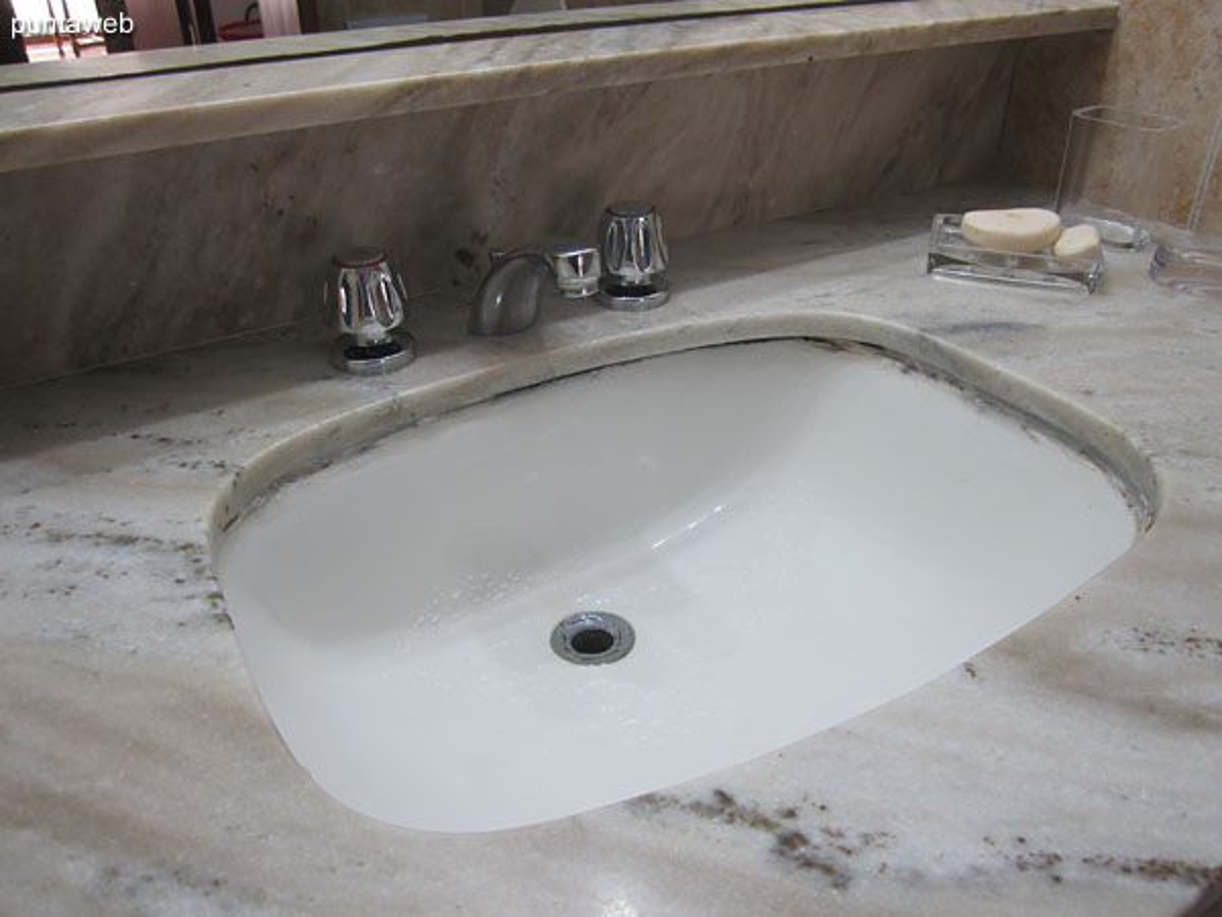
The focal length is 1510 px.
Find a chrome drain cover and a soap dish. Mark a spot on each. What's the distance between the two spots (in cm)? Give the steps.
Chrome drain cover: at (593, 638), depth ≈ 84.8 cm
Soap dish: at (1005, 261), depth ≈ 92.2 cm
Gap across the image ≈ 33.5 cm
Depth gap = 92.2 − 84.8 = 7.4 cm
Total distance = √(gap across the image² + depth gap²) = √(33.5² + 7.4²) = 34.3 cm
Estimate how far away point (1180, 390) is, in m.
0.790
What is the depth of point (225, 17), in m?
0.797
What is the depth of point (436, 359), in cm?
83.9
